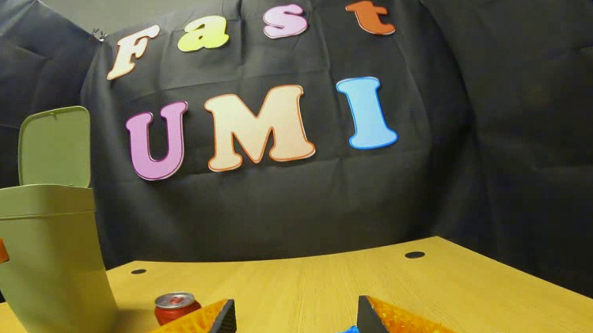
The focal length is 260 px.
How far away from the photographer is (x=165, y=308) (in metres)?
0.217

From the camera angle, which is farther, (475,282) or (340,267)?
(340,267)

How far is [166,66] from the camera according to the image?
0.960 metres

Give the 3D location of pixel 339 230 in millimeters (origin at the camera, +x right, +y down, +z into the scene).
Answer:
(140, 229, 808)

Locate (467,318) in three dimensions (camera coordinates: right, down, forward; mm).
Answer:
(262, 238, 256)

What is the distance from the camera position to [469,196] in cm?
79.8

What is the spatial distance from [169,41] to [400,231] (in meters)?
1.334

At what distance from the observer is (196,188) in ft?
2.818

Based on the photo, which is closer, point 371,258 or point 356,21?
point 371,258

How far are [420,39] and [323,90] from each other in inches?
21.89

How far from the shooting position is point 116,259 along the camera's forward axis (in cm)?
84.9

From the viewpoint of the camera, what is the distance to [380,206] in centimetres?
80.9

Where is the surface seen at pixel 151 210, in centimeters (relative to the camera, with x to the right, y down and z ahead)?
(-54.7, 17.0, 86.1)

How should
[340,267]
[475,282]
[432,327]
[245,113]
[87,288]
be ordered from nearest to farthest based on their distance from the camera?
[432,327] < [87,288] < [475,282] < [340,267] < [245,113]

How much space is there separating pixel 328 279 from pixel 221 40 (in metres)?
1.098

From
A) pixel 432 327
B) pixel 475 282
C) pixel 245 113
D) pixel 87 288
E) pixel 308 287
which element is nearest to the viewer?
pixel 432 327

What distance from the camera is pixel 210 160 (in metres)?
0.871

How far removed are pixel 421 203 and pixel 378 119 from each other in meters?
0.357

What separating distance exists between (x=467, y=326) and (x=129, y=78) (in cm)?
143.9

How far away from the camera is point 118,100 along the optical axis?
0.940m

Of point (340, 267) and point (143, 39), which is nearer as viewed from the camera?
point (340, 267)

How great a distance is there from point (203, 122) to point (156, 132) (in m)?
0.205

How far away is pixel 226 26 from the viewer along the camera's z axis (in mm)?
987
